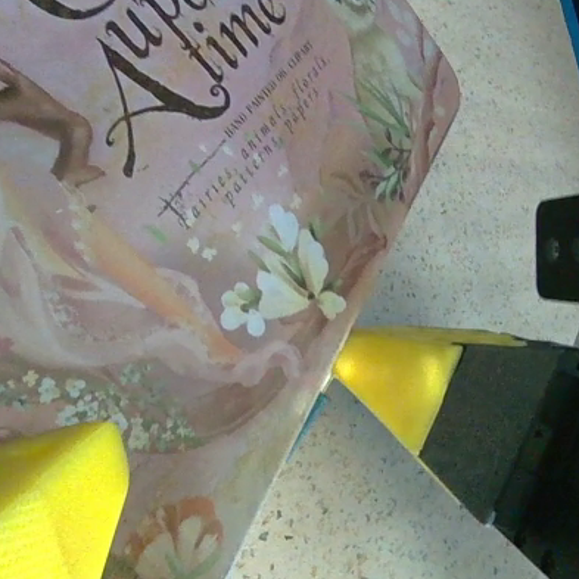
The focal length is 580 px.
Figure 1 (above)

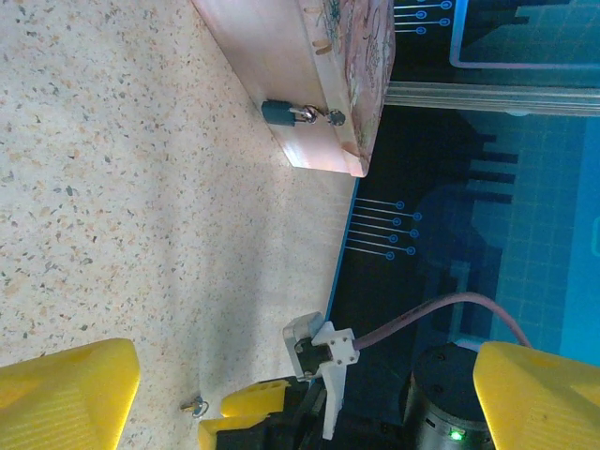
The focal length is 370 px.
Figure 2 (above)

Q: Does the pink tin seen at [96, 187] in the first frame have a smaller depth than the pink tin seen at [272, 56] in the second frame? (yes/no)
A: Yes
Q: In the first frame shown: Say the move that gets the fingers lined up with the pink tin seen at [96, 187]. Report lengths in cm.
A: left 5.1, up 3.1
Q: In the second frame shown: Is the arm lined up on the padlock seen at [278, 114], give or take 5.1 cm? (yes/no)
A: Yes
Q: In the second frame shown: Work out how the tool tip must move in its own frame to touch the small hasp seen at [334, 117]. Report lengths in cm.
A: right 2.3, up 1.6, forward 23.5
